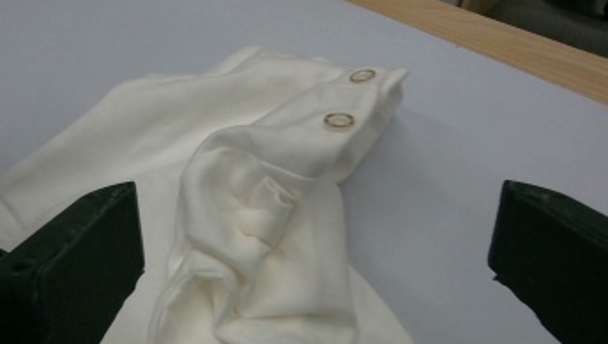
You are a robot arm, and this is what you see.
- Given 37 cm, is the spot at (x=520, y=156) nearer the camera than that?
Options: No | Yes
- Yes
- Compute the depth of the spot at (x=407, y=39) in camera coordinates.
Options: 17.3 cm | 9.3 cm | 60.5 cm | 32.4 cm
- 32.4 cm
- Depth reading at the spot at (x=354, y=23)?
Options: 74.7 cm | 34.0 cm
- 34.0 cm
